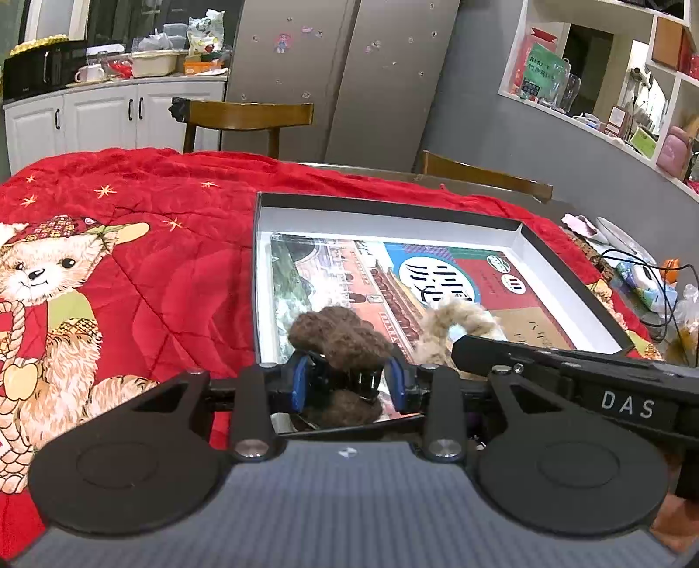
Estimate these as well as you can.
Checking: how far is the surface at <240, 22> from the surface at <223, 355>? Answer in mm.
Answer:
Estimated: 1254 mm.
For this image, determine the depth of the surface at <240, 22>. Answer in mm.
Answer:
Approximately 896 mm.
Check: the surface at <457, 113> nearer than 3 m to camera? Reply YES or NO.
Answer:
YES.
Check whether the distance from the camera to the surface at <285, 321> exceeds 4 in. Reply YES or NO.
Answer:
YES.
